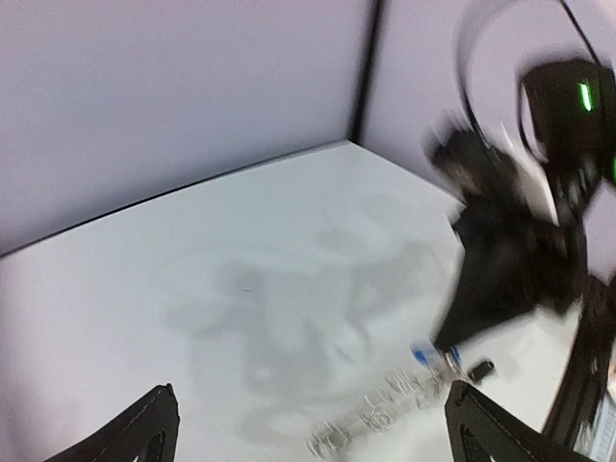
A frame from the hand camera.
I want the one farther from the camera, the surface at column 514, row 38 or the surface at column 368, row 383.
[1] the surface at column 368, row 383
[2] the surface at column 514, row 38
[2] the surface at column 514, row 38
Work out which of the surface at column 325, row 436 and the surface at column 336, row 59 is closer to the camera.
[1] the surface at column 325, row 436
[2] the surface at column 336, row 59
[1] the surface at column 325, row 436
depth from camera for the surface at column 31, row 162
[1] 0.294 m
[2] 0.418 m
[2] 0.418 m
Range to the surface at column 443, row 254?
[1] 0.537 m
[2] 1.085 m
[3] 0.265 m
[1] 0.537 m
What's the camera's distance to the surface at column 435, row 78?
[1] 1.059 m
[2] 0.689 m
[2] 0.689 m
